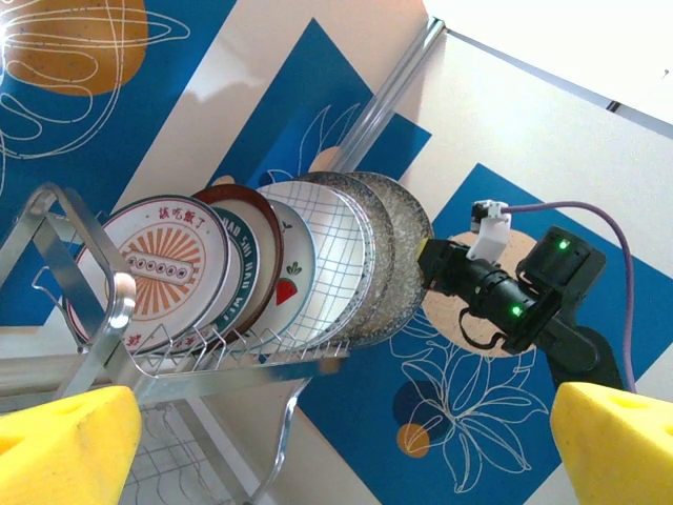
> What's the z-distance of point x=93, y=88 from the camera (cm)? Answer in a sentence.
It's 48.0 cm away.
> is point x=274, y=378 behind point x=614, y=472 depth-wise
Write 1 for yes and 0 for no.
1
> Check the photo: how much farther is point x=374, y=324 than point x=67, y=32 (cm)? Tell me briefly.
Around 14.7 cm, I think.
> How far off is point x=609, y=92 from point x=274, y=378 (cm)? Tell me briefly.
Looks like 75.5 cm.
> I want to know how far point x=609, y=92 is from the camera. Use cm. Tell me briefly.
Somewhere near 73.6 cm.
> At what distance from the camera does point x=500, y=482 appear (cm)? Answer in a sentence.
That's 68.5 cm.
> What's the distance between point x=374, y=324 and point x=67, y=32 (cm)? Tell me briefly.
49.6 cm or so.
